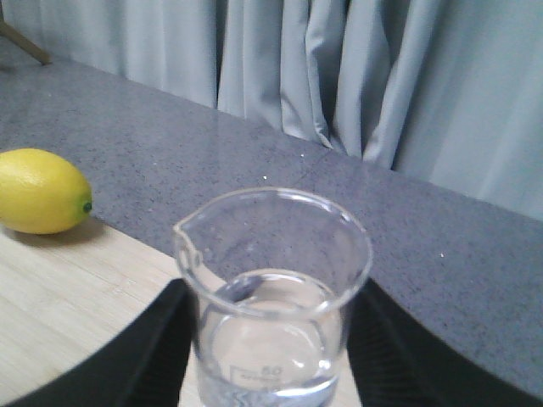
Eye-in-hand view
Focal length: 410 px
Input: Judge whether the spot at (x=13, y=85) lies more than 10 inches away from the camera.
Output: yes
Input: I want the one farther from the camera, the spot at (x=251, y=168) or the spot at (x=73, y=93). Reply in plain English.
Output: From the camera's viewpoint, the farther of the spot at (x=251, y=168) and the spot at (x=73, y=93) is the spot at (x=73, y=93).
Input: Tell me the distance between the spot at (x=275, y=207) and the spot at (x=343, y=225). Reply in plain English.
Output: The real-world distance between the spot at (x=275, y=207) and the spot at (x=343, y=225) is approximately 0.8 inches.
